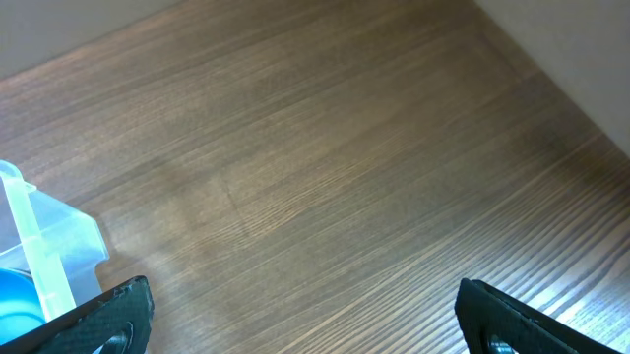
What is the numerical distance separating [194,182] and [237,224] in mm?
78

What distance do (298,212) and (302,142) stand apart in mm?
94

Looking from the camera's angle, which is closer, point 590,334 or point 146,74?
point 590,334

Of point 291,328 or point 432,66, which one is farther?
point 432,66

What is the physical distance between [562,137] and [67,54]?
70.3 cm

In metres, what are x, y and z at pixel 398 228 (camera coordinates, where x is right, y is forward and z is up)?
(0.104, 0.385, -0.064)

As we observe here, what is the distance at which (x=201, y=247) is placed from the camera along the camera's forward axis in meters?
0.371

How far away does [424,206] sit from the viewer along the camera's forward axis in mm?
396

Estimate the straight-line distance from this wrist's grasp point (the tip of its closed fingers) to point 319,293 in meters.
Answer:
0.282

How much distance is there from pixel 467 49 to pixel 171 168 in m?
0.453

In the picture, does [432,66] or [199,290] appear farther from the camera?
[432,66]

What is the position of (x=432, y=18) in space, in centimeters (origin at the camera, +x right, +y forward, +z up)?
(18.7, 49.4, 24.6)

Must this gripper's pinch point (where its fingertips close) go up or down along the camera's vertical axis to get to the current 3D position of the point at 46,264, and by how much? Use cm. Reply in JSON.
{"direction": "down", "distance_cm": 3.5}

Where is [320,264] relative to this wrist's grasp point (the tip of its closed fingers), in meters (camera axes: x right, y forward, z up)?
(0.010, 0.275, -0.067)

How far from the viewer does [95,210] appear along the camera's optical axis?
1.250ft

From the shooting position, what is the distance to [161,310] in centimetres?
34.8

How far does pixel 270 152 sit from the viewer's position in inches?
16.23

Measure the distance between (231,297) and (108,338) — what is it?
29.9 centimetres

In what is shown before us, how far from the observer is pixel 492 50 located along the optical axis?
0.477 meters

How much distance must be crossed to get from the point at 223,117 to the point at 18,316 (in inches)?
11.60

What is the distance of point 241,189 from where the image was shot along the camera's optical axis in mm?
395

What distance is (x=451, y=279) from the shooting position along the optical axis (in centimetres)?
36.8

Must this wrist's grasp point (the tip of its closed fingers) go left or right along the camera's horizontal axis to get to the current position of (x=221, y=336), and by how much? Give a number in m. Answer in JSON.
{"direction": "left", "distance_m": 0.097}

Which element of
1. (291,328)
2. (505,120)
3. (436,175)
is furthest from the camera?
(505,120)

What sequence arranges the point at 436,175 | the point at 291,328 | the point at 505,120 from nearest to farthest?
the point at 291,328 < the point at 436,175 < the point at 505,120

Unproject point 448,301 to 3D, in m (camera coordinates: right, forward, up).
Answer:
(0.154, 0.360, -0.143)

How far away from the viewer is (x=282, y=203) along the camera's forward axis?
1.284 feet
